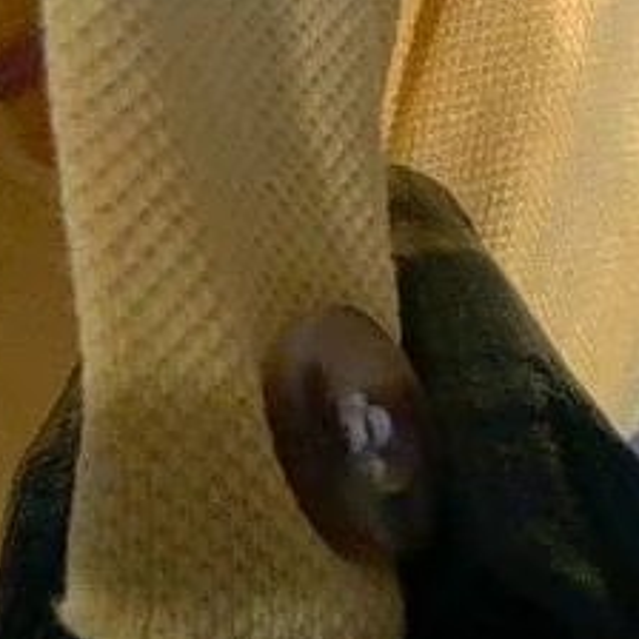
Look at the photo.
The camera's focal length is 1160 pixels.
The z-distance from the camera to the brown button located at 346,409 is 6 cm.
